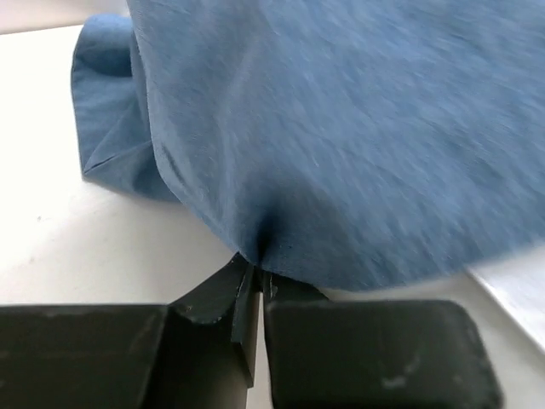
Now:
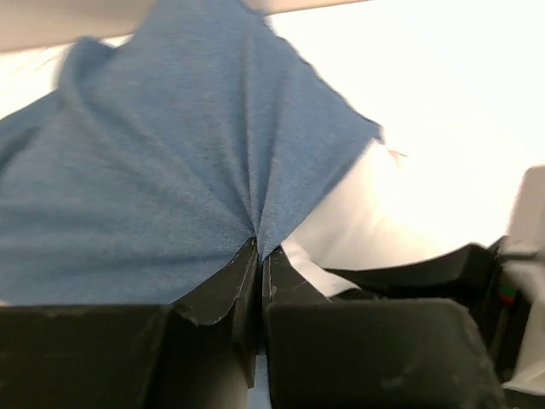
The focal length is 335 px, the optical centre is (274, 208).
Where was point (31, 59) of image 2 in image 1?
out of view
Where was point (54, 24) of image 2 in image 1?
out of view
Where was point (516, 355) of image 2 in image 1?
moved
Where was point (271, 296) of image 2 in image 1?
on the gripper
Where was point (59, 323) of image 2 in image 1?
on the gripper
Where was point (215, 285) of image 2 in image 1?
on the gripper
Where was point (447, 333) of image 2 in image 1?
on the gripper
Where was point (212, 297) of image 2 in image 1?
on the gripper
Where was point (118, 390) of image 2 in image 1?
on the gripper
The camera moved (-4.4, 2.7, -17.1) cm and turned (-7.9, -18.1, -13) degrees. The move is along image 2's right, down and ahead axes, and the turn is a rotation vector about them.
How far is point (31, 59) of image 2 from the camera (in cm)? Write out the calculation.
In image 1: out of view, so can't triangulate
Depth ≈ 46.4 cm
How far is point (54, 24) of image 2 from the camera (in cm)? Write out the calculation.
In image 1: out of view, so can't triangulate
Depth ≈ 44.1 cm
